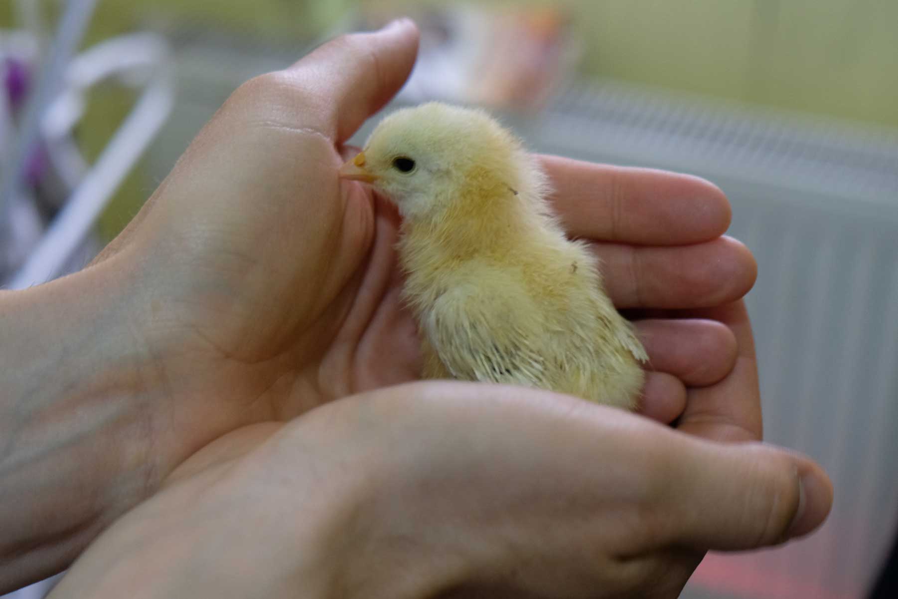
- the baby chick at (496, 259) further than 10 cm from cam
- Yes
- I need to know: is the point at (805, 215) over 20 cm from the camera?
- Yes
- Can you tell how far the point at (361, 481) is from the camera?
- Its depth is about 24.7 cm.
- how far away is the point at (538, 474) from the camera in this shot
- I'd estimate 24.6 cm.
